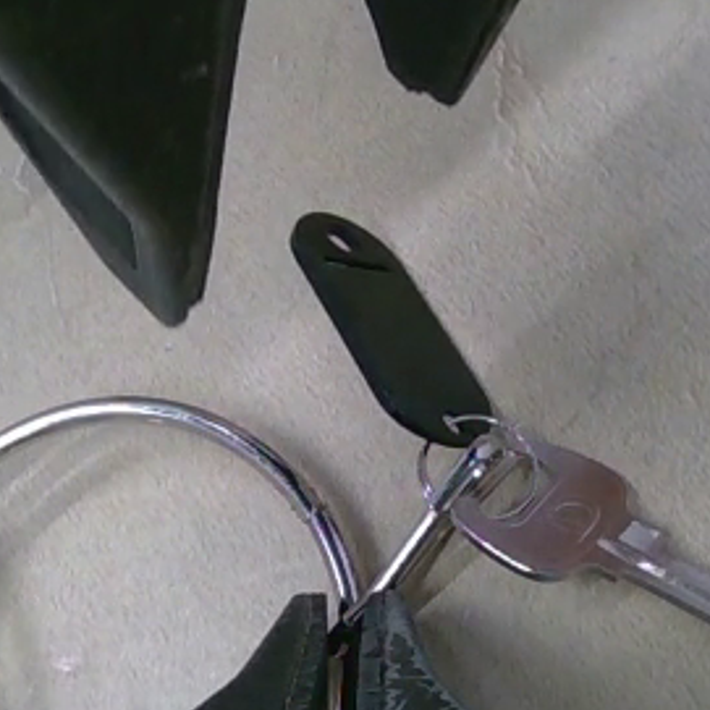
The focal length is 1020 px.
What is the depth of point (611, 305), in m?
0.161
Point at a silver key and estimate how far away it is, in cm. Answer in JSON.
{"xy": [606, 543], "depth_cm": 14.4}
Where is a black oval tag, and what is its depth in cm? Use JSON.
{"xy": [391, 334], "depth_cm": 16.6}
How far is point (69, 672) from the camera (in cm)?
16.7
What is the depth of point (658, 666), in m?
0.141
